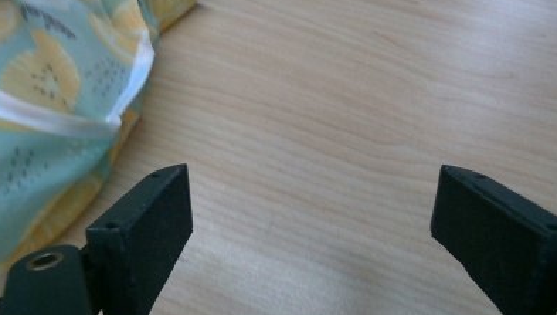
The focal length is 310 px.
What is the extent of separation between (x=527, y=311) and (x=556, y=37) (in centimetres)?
25.9

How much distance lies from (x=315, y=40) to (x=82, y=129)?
15.1cm

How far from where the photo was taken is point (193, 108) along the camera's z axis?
0.558ft

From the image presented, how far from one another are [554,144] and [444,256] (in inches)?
4.18

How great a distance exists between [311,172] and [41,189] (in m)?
0.110

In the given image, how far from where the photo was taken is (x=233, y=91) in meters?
0.179

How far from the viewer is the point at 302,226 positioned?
13.5 centimetres

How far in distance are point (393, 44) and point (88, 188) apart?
20.2 cm

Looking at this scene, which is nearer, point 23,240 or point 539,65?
point 23,240

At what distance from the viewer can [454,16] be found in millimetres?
238

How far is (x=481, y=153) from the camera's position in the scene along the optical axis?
6.43 inches

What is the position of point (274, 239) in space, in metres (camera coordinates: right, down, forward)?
(-0.002, 0.035, 0.131)

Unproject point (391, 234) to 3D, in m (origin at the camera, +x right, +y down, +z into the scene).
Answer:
(0.050, 0.034, 0.135)

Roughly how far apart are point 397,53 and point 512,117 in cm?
8.0

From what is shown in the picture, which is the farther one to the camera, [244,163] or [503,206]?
[244,163]

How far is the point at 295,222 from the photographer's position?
13.6 centimetres

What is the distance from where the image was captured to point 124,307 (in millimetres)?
66

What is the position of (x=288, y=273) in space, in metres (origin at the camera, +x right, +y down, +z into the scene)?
(0.004, 0.047, 0.124)

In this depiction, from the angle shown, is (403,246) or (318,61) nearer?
(403,246)

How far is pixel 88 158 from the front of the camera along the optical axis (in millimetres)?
127

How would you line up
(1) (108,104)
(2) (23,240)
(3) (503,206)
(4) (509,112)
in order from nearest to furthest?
(3) (503,206) → (2) (23,240) → (1) (108,104) → (4) (509,112)

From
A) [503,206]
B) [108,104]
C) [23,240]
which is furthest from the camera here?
[108,104]

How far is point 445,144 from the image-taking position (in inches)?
6.53
